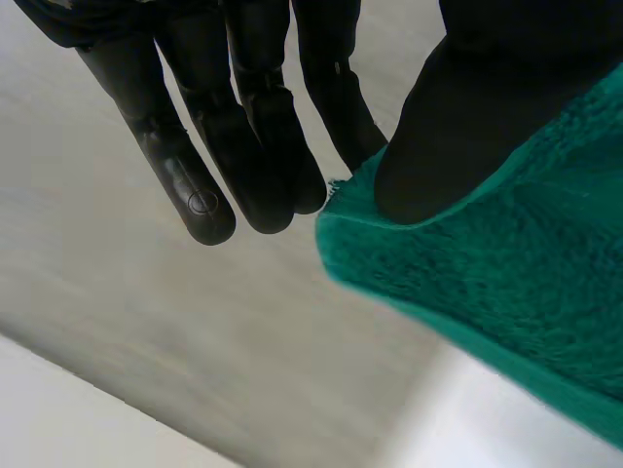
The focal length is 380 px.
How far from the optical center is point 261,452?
0.576m

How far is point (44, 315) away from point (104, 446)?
8.34 inches

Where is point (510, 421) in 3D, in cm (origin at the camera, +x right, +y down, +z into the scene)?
(20.6, 19.2, 39.5)

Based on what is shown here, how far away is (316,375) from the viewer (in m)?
0.576

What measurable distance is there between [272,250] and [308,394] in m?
0.226

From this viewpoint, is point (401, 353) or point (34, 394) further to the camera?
point (401, 353)

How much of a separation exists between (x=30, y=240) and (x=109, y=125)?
0.650 feet

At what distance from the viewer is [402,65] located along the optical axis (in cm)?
56.4

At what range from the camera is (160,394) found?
561 millimetres

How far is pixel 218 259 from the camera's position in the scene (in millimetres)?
557

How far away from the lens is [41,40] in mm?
528

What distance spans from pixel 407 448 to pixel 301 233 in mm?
340

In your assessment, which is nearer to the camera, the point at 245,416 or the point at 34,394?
the point at 34,394

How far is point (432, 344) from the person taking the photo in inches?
23.13

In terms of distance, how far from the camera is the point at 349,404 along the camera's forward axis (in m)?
0.582

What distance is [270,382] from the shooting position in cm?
57.2

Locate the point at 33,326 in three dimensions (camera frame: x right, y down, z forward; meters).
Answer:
(-0.400, 0.127, 0.543)

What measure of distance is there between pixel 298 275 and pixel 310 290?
0.092 feet

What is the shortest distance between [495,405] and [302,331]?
26.9cm

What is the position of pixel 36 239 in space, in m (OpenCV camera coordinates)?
(-0.392, 0.003, 0.538)
